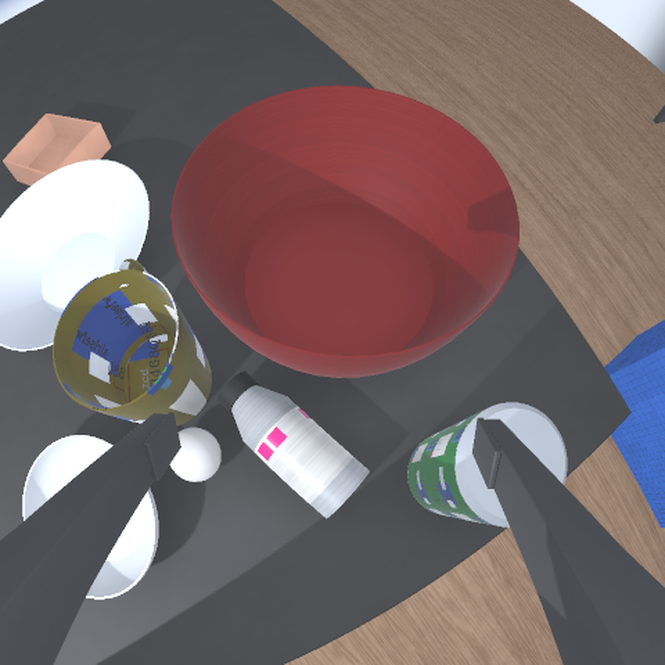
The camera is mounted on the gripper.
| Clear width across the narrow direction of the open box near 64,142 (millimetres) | 81 |
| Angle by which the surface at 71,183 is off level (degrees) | 43 |
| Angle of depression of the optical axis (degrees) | 69 |
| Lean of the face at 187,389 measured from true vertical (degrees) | 4 |
